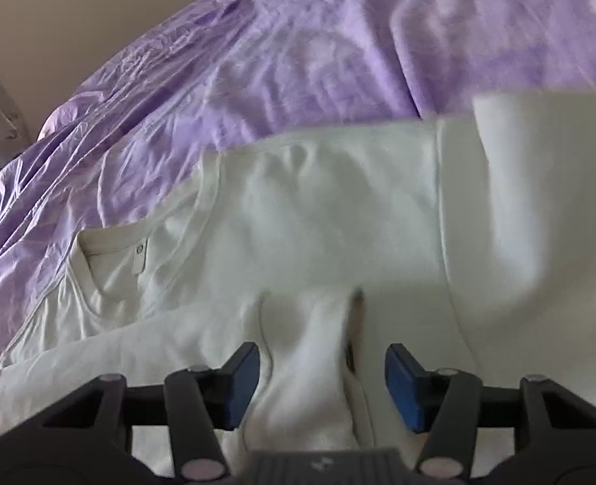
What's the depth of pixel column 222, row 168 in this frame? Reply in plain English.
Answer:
About 307 mm from the camera.
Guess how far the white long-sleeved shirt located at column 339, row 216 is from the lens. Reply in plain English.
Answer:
That's 231 mm.
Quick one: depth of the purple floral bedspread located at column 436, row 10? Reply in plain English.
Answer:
291 mm, roughly.
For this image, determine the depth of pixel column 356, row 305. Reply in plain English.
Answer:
I'd estimate 195 mm.
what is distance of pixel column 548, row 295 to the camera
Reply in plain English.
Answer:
Maybe 146 mm.
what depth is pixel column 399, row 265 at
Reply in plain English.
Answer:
I'd say 196 mm.
